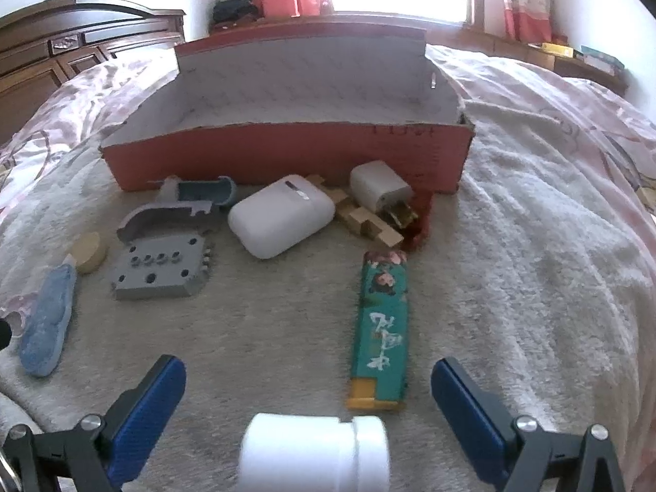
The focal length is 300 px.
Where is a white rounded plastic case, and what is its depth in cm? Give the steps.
Pixel: (283, 222)
Edge pixels: (239, 240), (322, 191)
Apparent size = √((322 − 239)² + (240 − 191)²) = 96 px
Actual size ≈ 5.3 cm
Depth = focal length × actual size / apparent size = 300 × 5.3 / 96 = 16.6 cm
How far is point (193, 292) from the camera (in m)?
0.15
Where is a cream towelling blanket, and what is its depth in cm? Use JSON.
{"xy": [516, 281], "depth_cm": 13.9}
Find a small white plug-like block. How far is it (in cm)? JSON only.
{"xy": [378, 187], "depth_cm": 15.7}
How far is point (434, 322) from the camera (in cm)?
13.3
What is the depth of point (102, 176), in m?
0.25
